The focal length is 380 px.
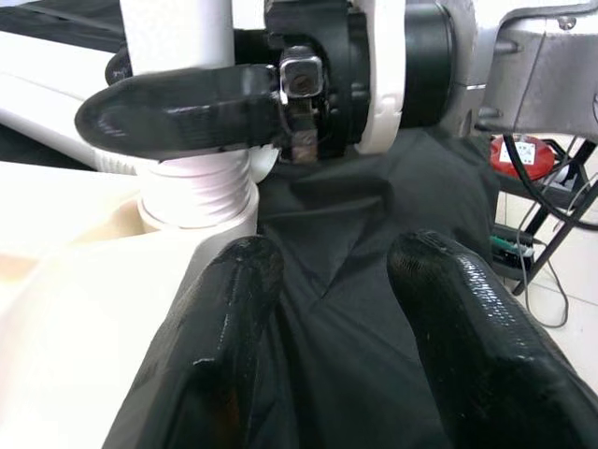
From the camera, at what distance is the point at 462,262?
7.3 cm

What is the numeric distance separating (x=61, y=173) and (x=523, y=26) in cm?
20.1

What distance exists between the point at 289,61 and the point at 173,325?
3.10 inches

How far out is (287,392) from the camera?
0.472 ft

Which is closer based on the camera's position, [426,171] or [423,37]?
[423,37]

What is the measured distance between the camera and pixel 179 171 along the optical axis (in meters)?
0.138

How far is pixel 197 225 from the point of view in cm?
15.9

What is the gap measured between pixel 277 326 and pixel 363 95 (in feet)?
0.330

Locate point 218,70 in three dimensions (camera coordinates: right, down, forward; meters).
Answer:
(-0.026, -0.045, 0.113)

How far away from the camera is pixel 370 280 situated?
191 millimetres

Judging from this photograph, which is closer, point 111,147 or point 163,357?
point 163,357

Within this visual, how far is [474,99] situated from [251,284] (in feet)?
0.352

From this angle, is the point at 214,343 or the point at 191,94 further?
the point at 191,94

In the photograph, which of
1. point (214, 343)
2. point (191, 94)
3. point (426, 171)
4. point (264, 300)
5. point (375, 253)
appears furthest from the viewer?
point (426, 171)

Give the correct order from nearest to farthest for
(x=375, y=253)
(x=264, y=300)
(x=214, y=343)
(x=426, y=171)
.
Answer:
(x=214, y=343), (x=264, y=300), (x=375, y=253), (x=426, y=171)

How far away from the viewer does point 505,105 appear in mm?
145

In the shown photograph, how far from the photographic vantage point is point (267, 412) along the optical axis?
0.451 ft

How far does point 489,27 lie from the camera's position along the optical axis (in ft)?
0.391

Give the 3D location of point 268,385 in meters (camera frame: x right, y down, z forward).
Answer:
(-0.014, 0.062, 0.145)

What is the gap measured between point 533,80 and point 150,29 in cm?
12.9

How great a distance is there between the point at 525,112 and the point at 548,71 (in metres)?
0.016

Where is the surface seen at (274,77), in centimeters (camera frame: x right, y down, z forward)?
(-0.9, -4.4, 11.4)

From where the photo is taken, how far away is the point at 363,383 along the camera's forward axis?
5.84 inches
